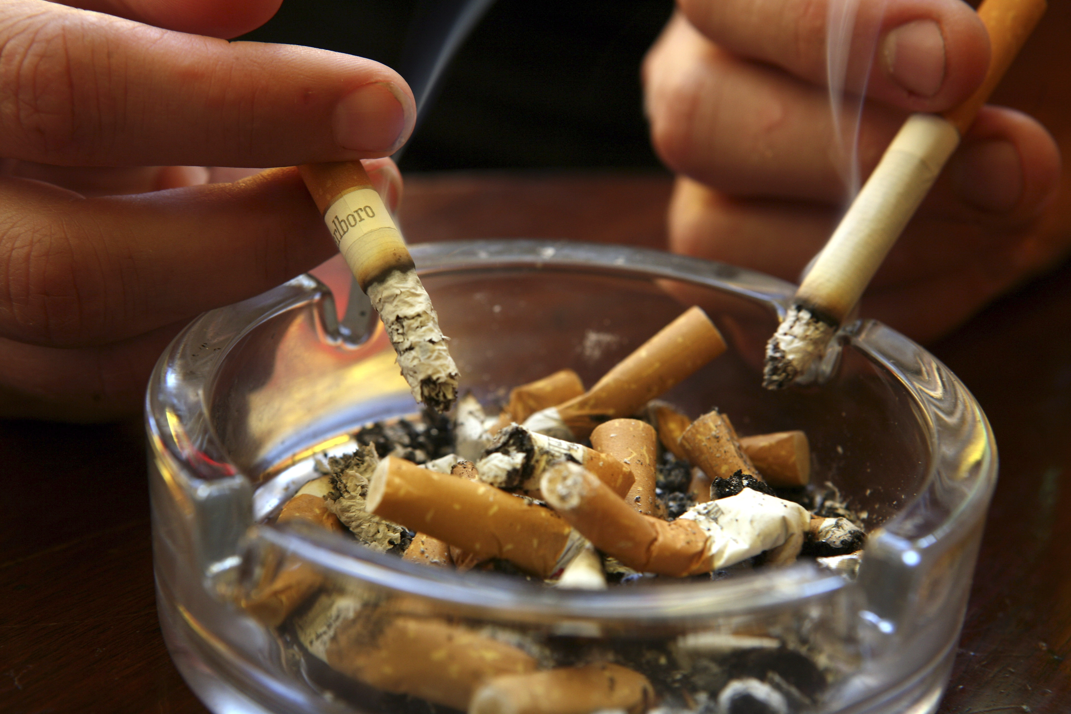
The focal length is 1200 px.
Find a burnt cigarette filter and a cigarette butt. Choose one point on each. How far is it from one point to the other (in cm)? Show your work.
Burnt cigarette filter: pixel (683, 534), depth ≈ 17.3 cm
Cigarette butt: pixel (471, 516), depth ≈ 17.2 cm
Difference across the image ≈ 3.1 cm
Depth difference = 17.3 - 17.2 = 0.1 cm
Straight-line distance = √(difference across the image² + depth difference²) = √(3.1² + 0.1²) = 3.1 cm
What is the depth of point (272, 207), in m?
0.217
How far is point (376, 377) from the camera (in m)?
0.250
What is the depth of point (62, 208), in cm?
21.0
